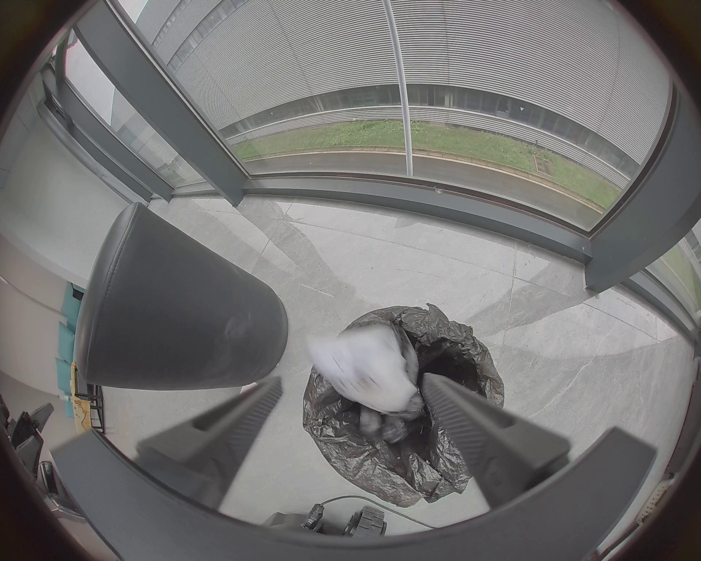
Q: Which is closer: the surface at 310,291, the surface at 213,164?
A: The surface at 310,291
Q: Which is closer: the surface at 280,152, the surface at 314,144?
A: The surface at 314,144
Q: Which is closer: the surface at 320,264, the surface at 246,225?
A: The surface at 320,264
